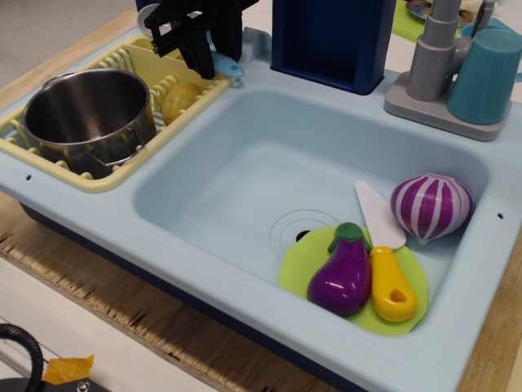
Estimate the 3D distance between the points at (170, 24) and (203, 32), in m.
0.03
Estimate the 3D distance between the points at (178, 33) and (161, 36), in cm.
1.5
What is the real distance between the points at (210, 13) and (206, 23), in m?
0.01
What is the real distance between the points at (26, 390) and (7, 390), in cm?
1.0
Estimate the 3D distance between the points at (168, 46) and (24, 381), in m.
0.25
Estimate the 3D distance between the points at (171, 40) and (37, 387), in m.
0.25
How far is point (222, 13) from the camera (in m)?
0.40
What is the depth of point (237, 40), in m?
0.41
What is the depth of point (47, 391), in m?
0.25
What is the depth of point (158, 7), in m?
0.37
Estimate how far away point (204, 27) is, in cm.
39.3
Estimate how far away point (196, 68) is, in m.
0.40
